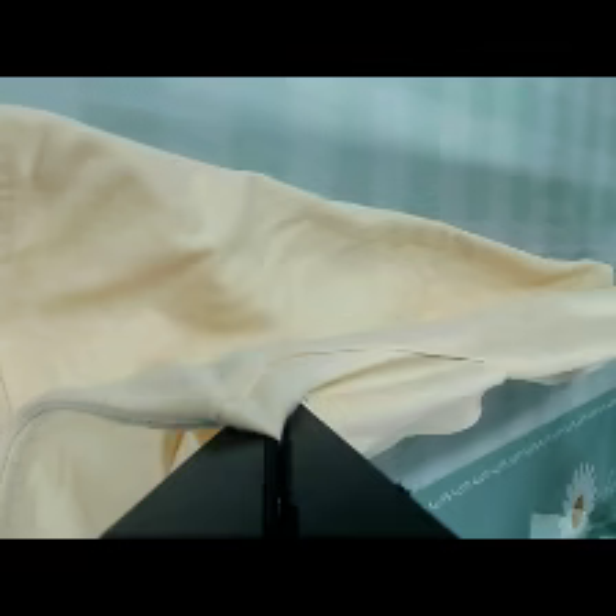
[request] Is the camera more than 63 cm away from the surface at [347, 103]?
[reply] No
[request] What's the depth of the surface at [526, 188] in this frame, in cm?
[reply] 55.8 cm
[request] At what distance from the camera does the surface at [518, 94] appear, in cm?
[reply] 52.9 cm
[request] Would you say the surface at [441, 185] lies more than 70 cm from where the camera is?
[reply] No
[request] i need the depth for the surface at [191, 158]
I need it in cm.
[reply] 30.2 cm
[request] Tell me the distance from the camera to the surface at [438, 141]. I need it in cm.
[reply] 45.0 cm
